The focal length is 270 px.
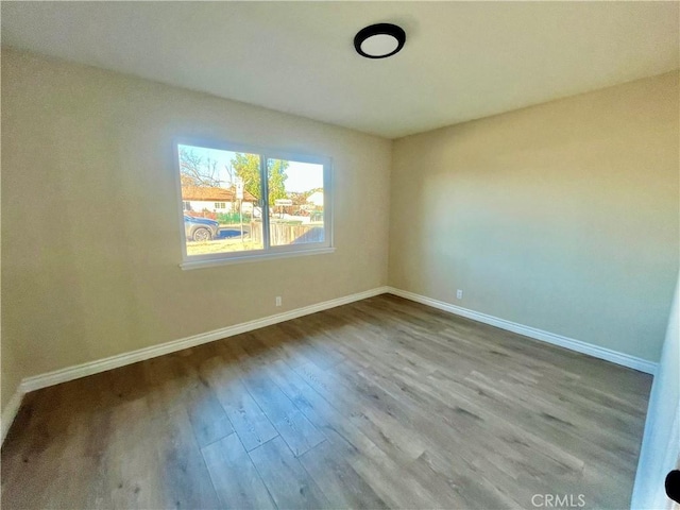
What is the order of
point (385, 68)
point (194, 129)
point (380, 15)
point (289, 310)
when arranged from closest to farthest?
point (380, 15) < point (385, 68) < point (194, 129) < point (289, 310)

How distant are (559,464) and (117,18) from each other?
356cm

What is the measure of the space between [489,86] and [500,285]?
2117 millimetres

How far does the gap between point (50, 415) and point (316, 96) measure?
325 cm

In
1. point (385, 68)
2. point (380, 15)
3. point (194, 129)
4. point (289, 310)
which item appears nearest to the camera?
point (380, 15)

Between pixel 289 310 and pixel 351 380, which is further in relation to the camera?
pixel 289 310

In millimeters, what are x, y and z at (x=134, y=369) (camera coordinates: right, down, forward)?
(-1806, 1003, 2373)

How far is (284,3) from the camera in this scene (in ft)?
4.84

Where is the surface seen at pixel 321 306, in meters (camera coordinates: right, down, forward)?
(-0.26, 0.72, 3.79)

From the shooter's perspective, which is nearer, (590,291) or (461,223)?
(590,291)

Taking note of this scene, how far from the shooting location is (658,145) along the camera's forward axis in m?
2.20

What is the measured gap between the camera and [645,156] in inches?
89.1

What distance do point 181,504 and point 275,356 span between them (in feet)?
4.36

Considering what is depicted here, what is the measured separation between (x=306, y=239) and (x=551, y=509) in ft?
10.1

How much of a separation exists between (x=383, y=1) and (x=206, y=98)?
1.90 metres

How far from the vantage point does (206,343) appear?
2820 mm

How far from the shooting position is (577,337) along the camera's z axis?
2705mm

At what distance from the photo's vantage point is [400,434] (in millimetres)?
1685

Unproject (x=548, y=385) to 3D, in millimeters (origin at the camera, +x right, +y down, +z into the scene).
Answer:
(1674, 1043, 2166)

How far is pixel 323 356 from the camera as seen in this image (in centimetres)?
258

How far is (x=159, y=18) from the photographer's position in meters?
1.58

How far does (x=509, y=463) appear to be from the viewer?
4.89 ft

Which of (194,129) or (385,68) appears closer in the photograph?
(385,68)
